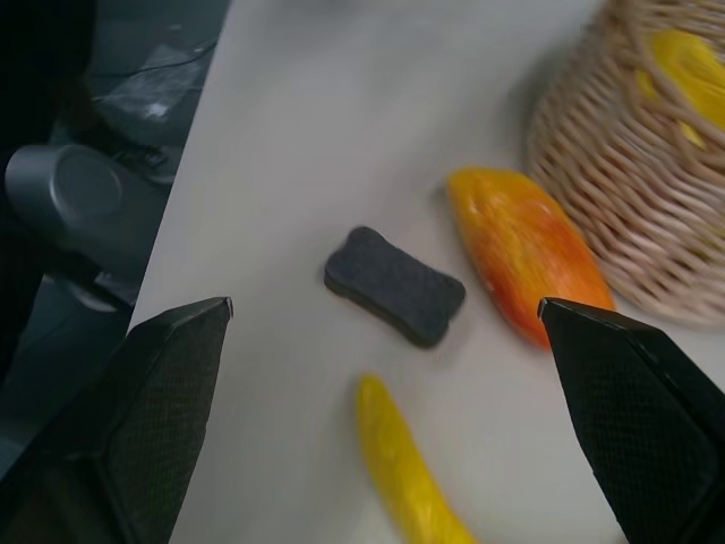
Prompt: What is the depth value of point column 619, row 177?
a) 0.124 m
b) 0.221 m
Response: b

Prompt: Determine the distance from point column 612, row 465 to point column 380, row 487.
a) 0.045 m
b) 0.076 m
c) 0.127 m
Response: c

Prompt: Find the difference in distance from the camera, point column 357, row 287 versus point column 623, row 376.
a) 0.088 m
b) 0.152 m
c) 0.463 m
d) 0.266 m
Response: b

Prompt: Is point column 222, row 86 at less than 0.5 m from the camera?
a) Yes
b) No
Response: a

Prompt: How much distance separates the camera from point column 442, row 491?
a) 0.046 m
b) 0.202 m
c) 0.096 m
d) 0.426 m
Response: b

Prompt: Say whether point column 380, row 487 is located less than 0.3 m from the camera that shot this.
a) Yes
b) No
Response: a

